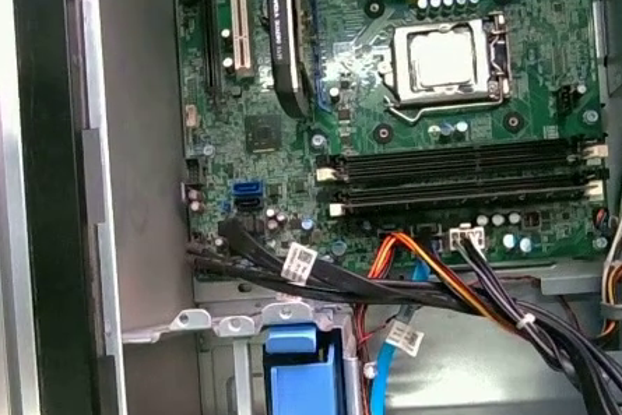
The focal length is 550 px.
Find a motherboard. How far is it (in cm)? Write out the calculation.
Location: (379, 87)
Opposite edges: (184, 107), (600, 101)
Span in pixels = √((600 − 184)² + (107 − 101)²) = 416 px
True span ≈ 24.3 cm
Distance = focal length × true span ÷ span in pixels = 550 × 24.3 ÷ 416 = 32.1 cm
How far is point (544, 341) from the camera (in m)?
0.262
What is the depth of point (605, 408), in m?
0.223
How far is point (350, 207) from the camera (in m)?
0.299
